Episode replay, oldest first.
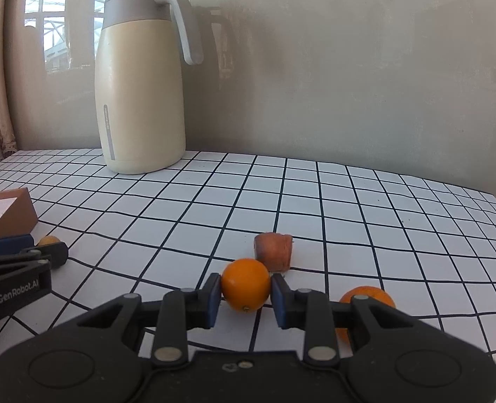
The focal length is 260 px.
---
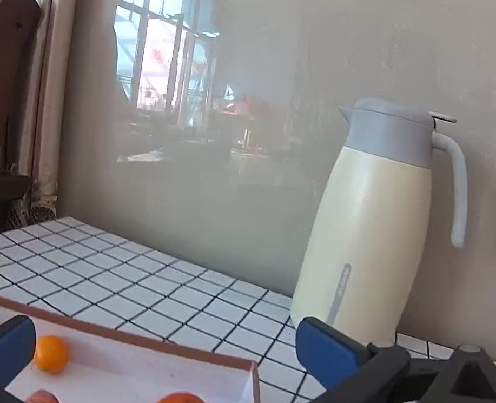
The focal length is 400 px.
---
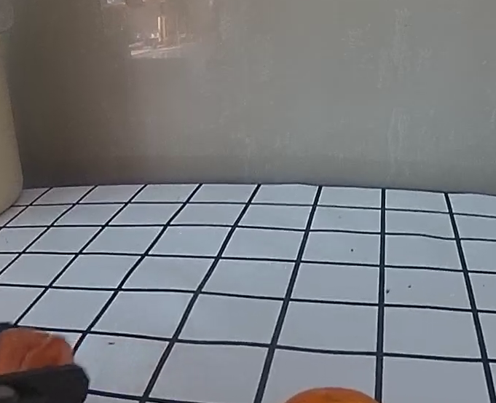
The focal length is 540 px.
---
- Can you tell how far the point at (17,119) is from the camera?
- 0.507 metres
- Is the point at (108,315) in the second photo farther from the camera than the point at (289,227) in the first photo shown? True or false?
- true
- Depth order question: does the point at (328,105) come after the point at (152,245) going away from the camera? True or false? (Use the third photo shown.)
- true
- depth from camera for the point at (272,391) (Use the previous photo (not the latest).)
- 0.345 metres
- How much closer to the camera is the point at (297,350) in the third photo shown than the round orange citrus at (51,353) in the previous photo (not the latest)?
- 0.051 metres
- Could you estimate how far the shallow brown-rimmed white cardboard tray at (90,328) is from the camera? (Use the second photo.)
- 0.302 metres
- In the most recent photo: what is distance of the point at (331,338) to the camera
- 0.238 metres
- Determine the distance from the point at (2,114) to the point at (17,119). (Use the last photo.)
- 0.122 metres
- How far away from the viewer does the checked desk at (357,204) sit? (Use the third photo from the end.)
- 0.298 metres
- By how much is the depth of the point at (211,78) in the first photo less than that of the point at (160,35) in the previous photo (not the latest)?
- 0.212 metres
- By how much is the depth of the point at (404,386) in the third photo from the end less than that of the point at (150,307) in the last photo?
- 0.240 metres
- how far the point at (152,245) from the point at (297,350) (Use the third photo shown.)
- 0.146 metres
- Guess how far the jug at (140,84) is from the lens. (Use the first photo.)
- 0.299 metres
